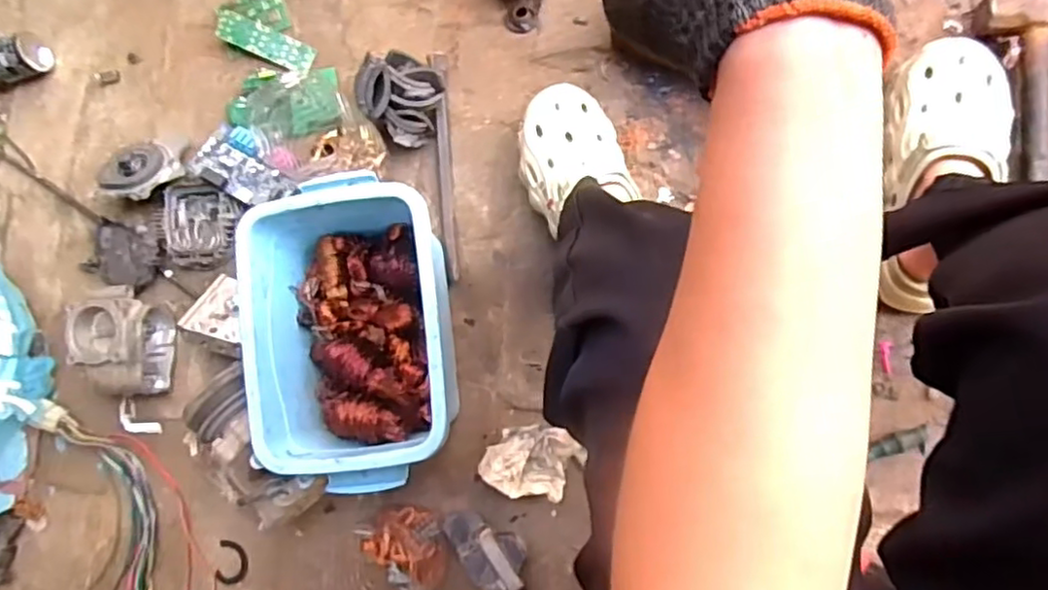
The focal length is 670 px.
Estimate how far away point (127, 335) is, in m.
0.80
